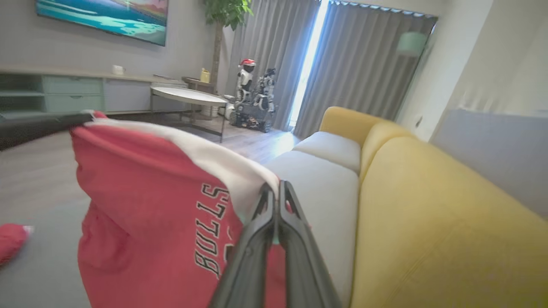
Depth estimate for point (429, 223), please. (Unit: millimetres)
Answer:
I'd say 398 mm.
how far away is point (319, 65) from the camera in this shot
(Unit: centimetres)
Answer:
It's roughly 336.9 cm from the lens.
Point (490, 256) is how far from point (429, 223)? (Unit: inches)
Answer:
It comes to 3.9 in.
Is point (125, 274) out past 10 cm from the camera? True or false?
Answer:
True
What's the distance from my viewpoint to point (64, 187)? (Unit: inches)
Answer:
Somewhere near 45.2 in.
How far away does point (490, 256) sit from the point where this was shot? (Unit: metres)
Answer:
I'd estimate 0.326 m.
